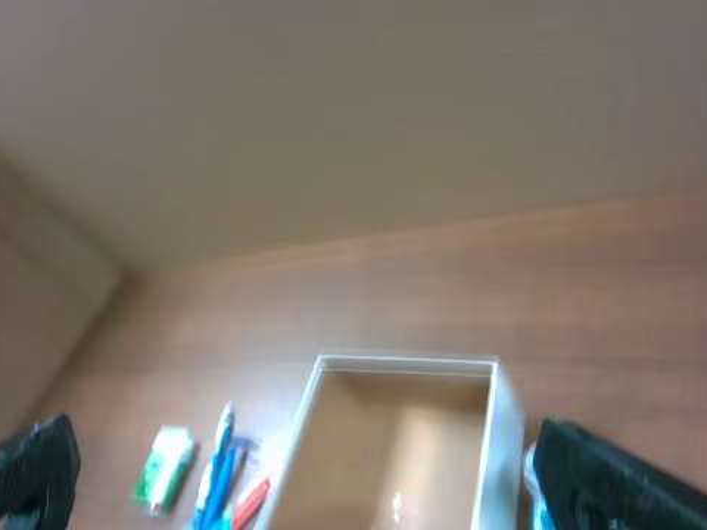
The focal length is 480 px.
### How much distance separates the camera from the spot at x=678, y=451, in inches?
Approximately 16.1 in.

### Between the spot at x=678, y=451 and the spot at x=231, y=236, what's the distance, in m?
Approximately 0.704 m.

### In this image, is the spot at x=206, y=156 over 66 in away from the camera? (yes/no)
No.

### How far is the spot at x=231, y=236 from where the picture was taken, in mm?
Approximately 870 mm.

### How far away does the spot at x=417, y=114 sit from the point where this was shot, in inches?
Approximately 22.8 in.

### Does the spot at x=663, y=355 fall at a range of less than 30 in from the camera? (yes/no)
Yes.

